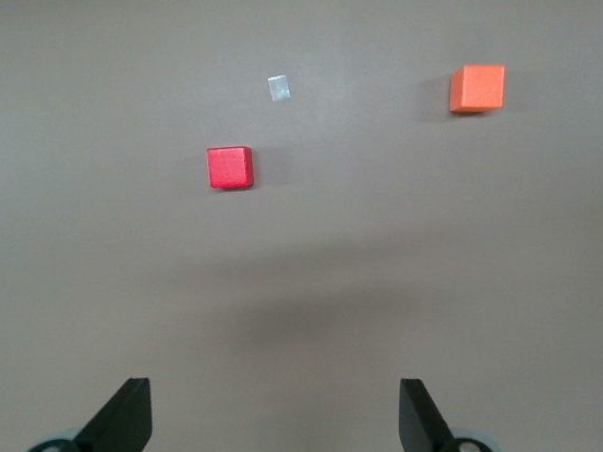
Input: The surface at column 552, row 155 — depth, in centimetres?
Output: The camera is 57 centimetres from the surface at column 552, row 155.
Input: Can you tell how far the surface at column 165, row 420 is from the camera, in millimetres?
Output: The surface at column 165, row 420 sits about 633 millimetres away.
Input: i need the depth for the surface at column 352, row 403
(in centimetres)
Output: The surface at column 352, row 403 sits about 63 centimetres away.
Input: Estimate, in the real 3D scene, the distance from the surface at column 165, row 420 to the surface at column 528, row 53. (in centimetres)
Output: It comes to 73 centimetres.
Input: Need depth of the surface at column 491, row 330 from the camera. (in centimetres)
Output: The depth is 61 centimetres.
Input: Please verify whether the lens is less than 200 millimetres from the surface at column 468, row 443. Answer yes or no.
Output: Yes
